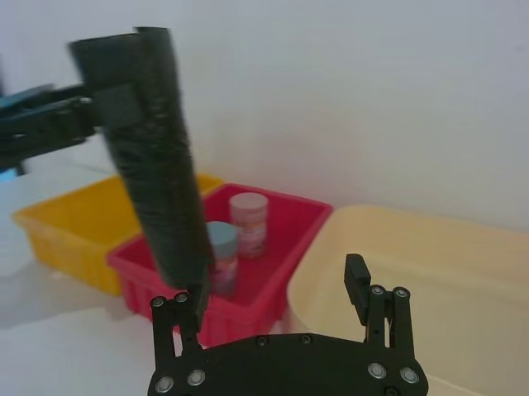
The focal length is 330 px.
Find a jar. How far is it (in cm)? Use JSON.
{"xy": [249, 206], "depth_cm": 41.2}
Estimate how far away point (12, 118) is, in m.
0.139
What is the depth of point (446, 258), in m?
0.410
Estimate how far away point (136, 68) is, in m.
0.146
